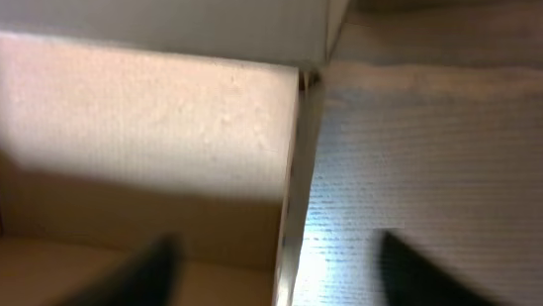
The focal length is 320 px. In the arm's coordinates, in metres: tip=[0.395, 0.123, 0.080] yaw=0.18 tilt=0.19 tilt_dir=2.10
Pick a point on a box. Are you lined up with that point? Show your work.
Box: at (132, 146)
Where the gripper would land: (286, 158)
Offset right in the image ~ -0.091 m
Offset up in the image ~ 0.004 m
Image right, in the arm's axes = (cos(yaw), sin(yaw)) = (cos(0.18), sin(0.18)) = (0.984, 0.179)
Image up, in the arm's axes = (-sin(yaw), cos(yaw)) = (-0.179, 0.984)
Move = offset right * image right + offset up * image up = -0.091 * (0.984, 0.179) + 0.004 * (-0.179, 0.984) = (-0.090, -0.012) m
Target = tip + move = (0.395, 0.123) + (-0.090, -0.012) = (0.305, 0.111) m
Length of the move = sqrt((-0.090)**2 + (-0.012)**2) = 0.091 m
Lined up (within 0.02 m)? 0.091 >= 0.02, so no
